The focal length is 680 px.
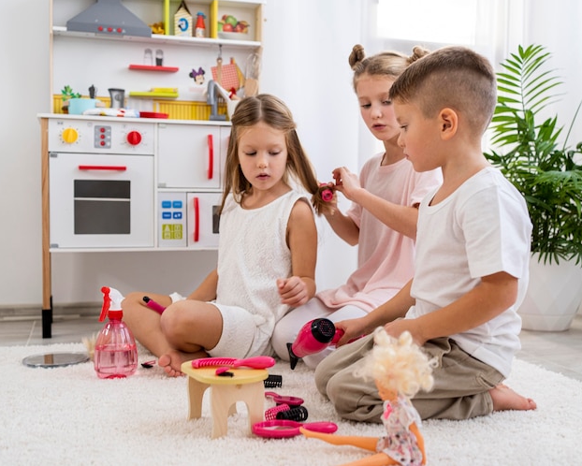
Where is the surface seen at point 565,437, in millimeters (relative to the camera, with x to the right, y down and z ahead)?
(467, 348, 1154)

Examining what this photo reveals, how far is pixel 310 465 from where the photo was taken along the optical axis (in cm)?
99

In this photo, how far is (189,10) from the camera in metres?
2.66

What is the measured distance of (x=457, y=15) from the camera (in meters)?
2.86

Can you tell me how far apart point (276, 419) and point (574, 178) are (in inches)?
58.1

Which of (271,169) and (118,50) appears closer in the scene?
(271,169)

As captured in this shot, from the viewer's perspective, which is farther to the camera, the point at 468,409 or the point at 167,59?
the point at 167,59

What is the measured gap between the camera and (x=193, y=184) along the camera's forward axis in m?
2.35

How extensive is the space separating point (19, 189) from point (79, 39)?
2.02 ft

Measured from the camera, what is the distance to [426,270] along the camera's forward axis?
4.02 ft

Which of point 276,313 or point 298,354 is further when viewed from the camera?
point 276,313

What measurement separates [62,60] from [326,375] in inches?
71.7

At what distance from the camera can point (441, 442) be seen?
1.10 m

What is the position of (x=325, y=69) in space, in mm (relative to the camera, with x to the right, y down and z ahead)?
(136, -649, 2695)

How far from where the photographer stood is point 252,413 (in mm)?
1119

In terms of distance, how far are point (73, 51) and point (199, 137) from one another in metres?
0.68

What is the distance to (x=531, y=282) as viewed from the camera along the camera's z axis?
2.40 metres

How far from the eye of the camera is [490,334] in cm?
121

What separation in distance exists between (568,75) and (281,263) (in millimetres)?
1726

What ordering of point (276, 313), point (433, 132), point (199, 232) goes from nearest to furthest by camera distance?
point (433, 132)
point (276, 313)
point (199, 232)

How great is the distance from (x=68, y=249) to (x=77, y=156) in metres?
0.31

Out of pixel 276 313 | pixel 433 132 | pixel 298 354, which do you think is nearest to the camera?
pixel 433 132

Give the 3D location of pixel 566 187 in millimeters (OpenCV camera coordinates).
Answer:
(896, -147, 2206)
